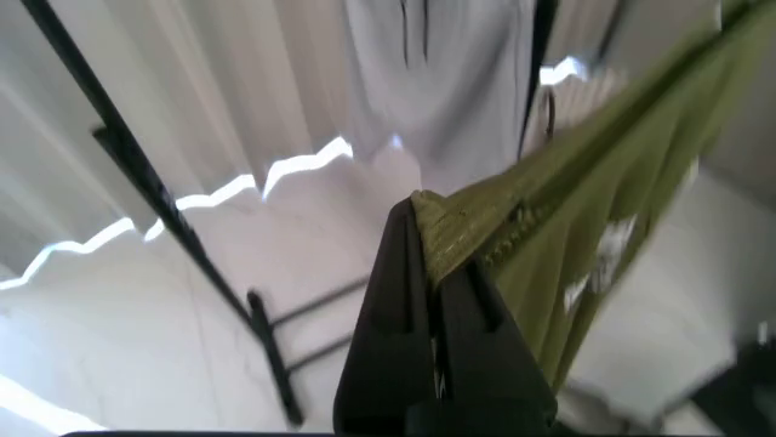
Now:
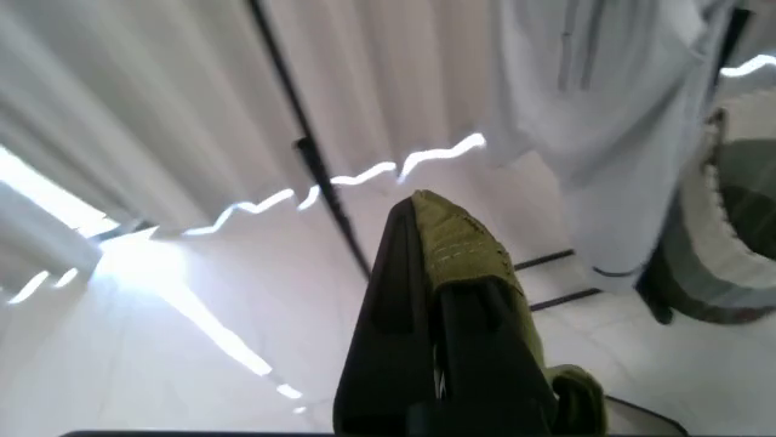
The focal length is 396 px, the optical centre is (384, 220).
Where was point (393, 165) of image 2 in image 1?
[252, 179]
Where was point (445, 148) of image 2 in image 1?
[309, 155]
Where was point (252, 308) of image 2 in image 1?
[84, 371]
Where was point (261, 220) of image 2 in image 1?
[91, 260]
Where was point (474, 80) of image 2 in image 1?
[329, 83]
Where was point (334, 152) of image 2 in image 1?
[182, 167]
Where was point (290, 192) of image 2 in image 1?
[129, 223]
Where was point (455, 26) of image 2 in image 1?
[300, 23]
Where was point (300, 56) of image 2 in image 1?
[117, 53]
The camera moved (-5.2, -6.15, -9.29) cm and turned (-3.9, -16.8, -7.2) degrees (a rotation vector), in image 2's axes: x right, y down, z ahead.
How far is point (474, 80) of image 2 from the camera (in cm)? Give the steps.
Same point in image 1: (329, 83)
Lens distortion: small
With the camera's turn undone = (329, 83) rotated by (3.9, 16.8, 7.2) degrees = (466, 52)
Shift in y = 52 - 80 = -28 px
Pixels from centre = 52 - 220 = -168 px
Depth = (focal length × move down - pixels from centre × move ahead) / shift = (396 × (-6.15) - (-168) × (-9.29)) / (-28) = (-2435.4 - 1560.72) / (-28) = -3996.12 / (-28) = 142.7 cm
